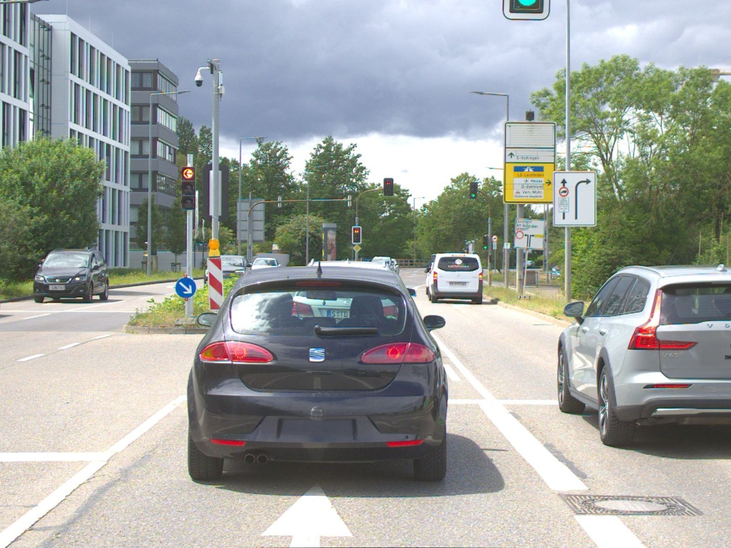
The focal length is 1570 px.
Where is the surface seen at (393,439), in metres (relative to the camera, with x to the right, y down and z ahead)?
(0.17, 1.02, 9.67)

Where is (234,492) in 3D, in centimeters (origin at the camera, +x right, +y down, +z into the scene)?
(-85, 140, 1010)

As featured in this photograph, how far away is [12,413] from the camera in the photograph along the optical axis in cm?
1514

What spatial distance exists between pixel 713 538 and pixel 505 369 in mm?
13514

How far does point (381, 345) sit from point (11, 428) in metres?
5.23

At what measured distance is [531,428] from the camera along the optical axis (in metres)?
14.3

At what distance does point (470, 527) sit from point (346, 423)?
109 centimetres

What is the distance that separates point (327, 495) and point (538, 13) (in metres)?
12.5

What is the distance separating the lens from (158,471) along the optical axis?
11224mm

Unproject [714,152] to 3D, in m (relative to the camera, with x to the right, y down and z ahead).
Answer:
(17.45, -6.04, 78.09)

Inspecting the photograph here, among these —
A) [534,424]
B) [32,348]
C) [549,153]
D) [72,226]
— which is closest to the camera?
[534,424]

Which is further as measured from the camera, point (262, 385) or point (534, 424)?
point (534, 424)

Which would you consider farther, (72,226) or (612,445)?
(72,226)

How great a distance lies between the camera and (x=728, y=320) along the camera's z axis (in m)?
13.5

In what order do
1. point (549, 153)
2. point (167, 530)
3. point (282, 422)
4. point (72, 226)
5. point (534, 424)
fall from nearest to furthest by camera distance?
point (167, 530) → point (282, 422) → point (534, 424) → point (72, 226) → point (549, 153)

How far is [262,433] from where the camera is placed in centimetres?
961

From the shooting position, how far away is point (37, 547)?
814cm

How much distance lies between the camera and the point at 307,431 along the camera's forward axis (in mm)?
9632

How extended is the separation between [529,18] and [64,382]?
7929mm

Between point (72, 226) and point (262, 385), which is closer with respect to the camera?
point (262, 385)

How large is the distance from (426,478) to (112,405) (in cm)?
671

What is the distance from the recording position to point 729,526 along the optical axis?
904 centimetres

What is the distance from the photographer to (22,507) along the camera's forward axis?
9.48 m
